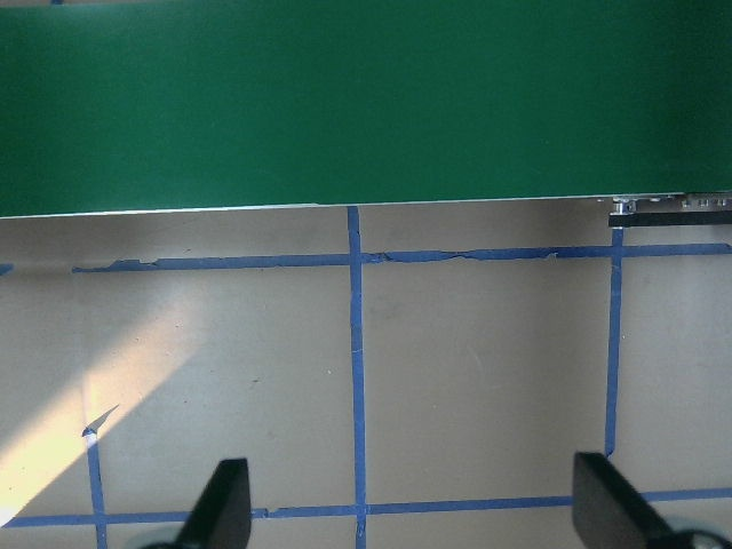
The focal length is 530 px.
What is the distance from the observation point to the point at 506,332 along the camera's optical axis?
1.588 feet

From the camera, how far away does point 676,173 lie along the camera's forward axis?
15.57 inches

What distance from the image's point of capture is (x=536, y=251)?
1.558 feet

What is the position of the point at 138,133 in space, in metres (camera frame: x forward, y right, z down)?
(0.385, -0.166, -0.103)

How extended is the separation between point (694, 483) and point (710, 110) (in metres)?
0.347

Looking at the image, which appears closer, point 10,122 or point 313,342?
point 10,122

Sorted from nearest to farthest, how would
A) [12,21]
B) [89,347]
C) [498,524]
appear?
[12,21]
[89,347]
[498,524]

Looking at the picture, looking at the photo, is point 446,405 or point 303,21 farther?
point 446,405

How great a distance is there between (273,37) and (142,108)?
0.108 m

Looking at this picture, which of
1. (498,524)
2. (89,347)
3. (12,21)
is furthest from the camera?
(498,524)

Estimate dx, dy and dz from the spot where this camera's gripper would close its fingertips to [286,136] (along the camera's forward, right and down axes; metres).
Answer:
(0.226, -0.071, -0.158)

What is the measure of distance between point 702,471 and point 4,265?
67.0 cm

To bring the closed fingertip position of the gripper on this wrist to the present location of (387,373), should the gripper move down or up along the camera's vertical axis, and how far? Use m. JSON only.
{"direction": "down", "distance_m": 0.033}

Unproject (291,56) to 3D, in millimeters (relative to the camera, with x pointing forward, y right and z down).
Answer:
(381, -55, -156)

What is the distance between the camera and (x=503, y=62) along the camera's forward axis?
0.385m

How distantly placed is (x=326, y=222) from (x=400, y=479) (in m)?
0.250

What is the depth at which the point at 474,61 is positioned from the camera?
385 mm

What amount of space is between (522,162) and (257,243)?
0.755ft

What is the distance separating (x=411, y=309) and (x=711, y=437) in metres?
0.314

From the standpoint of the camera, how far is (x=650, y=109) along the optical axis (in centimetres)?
39.2

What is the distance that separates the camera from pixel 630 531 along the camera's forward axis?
4.44 inches

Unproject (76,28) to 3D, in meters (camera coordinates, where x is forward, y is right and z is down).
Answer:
(0.376, -0.208, -0.176)

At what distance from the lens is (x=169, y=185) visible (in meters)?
0.389

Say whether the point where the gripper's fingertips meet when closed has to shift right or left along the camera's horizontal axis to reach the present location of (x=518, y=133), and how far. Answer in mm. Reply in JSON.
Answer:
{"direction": "right", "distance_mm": 98}

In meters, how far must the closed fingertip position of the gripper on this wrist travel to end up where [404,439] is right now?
0.348

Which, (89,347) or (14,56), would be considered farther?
(89,347)

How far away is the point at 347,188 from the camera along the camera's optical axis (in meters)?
0.390
